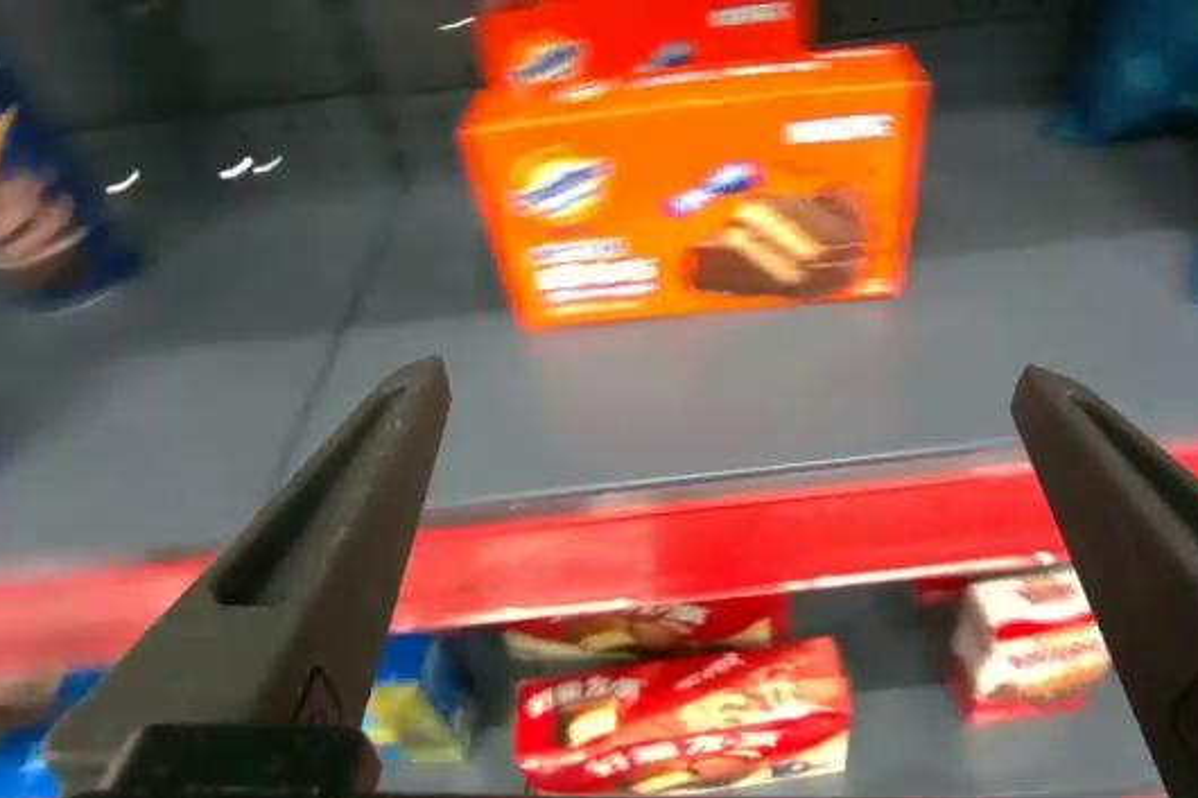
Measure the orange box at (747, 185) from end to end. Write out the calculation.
Actual size ≈ 18.1 cm
Opposite edges: (484, 215), (919, 166)
Size in pixels = √((919 − 484)² + (215 − 166)²) = 438 px
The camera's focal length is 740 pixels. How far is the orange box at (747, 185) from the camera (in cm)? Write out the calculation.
Depth = focal length × actual size ÷ size in pixels = 740 × 18.1 ÷ 438 = 30.6 cm
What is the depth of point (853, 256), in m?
0.33
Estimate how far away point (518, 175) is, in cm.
30.1
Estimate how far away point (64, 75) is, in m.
0.45
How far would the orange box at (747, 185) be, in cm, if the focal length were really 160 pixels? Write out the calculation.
Depth = focal length × actual size ÷ size in pixels = 160 × 18.1 ÷ 438 = 6.6 cm
